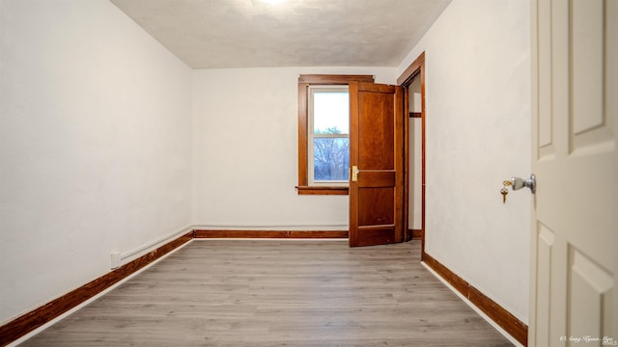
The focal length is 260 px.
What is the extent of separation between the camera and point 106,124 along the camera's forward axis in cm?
223

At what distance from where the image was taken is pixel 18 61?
157cm

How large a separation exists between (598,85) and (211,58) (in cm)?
368

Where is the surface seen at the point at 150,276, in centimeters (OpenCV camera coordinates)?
(-149, 97, 248)

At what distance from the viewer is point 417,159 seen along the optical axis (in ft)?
12.7

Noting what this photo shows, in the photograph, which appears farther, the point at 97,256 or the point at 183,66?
the point at 183,66

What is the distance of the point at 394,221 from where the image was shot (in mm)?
3537

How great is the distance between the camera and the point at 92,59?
2.08 metres

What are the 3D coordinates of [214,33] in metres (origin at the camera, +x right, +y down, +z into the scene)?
(-1.00, -1.49, 2.80)

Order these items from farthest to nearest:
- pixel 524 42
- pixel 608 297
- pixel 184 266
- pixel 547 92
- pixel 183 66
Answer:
pixel 183 66
pixel 184 266
pixel 524 42
pixel 547 92
pixel 608 297

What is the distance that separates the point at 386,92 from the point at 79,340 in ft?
12.1

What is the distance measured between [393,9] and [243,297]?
276cm

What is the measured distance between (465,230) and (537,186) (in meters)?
1.39

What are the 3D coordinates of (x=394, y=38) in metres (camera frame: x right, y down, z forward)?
(0.94, -1.49, 2.90)

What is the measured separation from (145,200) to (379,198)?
274cm

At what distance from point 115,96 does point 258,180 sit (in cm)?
195

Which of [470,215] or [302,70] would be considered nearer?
[470,215]

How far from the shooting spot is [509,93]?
1.61 metres

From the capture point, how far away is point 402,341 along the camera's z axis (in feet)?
5.02

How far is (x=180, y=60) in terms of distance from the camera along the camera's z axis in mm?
3494

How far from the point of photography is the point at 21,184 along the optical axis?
158 cm

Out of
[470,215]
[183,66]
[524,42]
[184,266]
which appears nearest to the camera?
[524,42]

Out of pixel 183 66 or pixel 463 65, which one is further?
pixel 183 66
